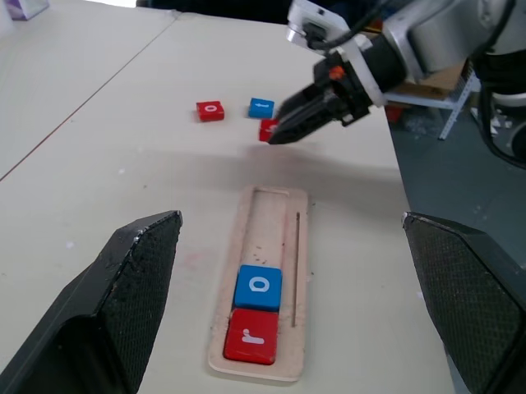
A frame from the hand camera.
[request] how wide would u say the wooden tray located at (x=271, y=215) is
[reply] 61 millimetres.
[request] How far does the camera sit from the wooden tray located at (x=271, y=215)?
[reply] 277 millimetres.
